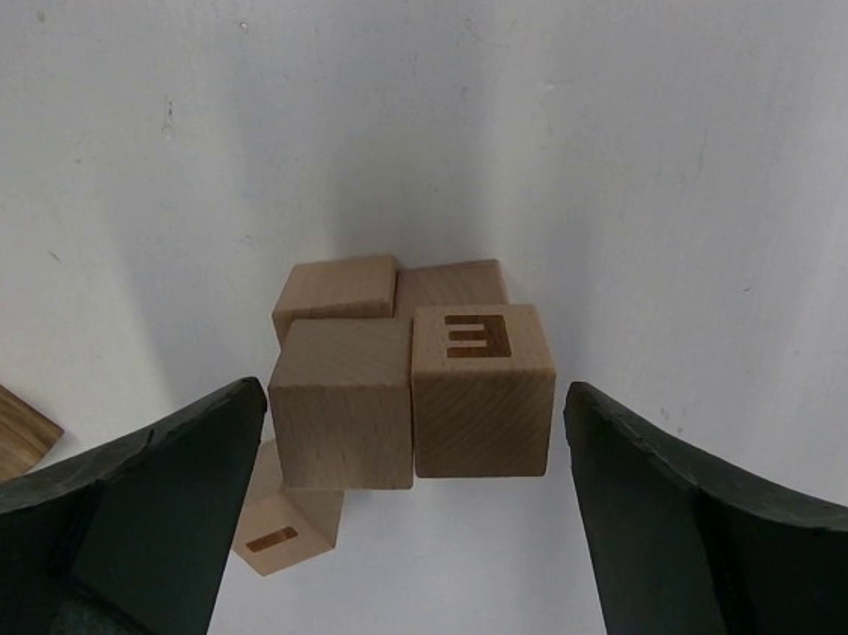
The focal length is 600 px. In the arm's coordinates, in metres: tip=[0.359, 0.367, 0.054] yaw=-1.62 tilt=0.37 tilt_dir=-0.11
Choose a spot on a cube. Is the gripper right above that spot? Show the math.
Cube: pixel (476, 282)
Going straight down, the gripper lands at: (412, 391)
Gap right in the image ~ 0.017 m
Gap up in the image ~ 0.018 m
Image right, in the arm's axes = (cos(yaw), sin(yaw)) = (cos(-1.62), sin(-1.62)) = (-0.049, -0.999)
Image up, in the arm's axes = (-sin(yaw), cos(yaw)) = (0.999, -0.049)
Move = gap right * image right + gap up * image up = 0.017 * (-0.049, -0.999) + 0.018 * (0.999, -0.049) = (0.017, -0.018) m
Goal = tip + move = (0.359, 0.367) + (0.017, -0.018) = (0.376, 0.349) m
Distance to move = sqrt(0.017**2 + (-0.018)**2) = 0.025 m
Lined up (within 0.02 m)? 0.025 >= 0.02, so no
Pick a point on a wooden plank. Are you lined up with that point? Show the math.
Wooden plank: pixel (17, 435)
Going straight down, the gripper lands at: (412, 391)
Gap right in the image ~ -0.128 m
Gap up in the image ~ -0.035 m
Image right, in the arm's axes = (cos(yaw), sin(yaw)) = (cos(-1.62), sin(-1.62)) = (-0.049, -0.999)
Image up, in the arm's axes = (-sin(yaw), cos(yaw)) = (0.999, -0.049)
Move = gap right * image right + gap up * image up = -0.128 * (-0.049, -0.999) + (-0.035) * (0.999, -0.049) = (-0.029, 0.130) m
Goal = tip + move = (0.359, 0.367) + (-0.029, 0.130) = (0.330, 0.497) m
Distance to move = sqrt((-0.029)**2 + 0.130**2) = 0.133 m
Lined up (within 0.02 m)? 0.133 >= 0.02, so no
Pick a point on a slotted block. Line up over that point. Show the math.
Slotted block: pixel (352, 287)
Going straight down, the gripper lands at: (412, 391)
Gap right in the image ~ -0.016 m
Gap up in the image ~ 0.019 m
Image right, in the arm's axes = (cos(yaw), sin(yaw)) = (cos(-1.62), sin(-1.62)) = (-0.049, -0.999)
Image up, in the arm's axes = (-sin(yaw), cos(yaw)) = (0.999, -0.049)
Move = gap right * image right + gap up * image up = -0.016 * (-0.049, -0.999) + 0.019 * (0.999, -0.049) = (0.020, 0.015) m
Goal = tip + move = (0.359, 0.367) + (0.020, 0.015) = (0.379, 0.382) m
Distance to move = sqrt(0.020**2 + 0.015**2) = 0.025 m
Lined up already (within 0.02 m)? 0.025 >= 0.02, so no
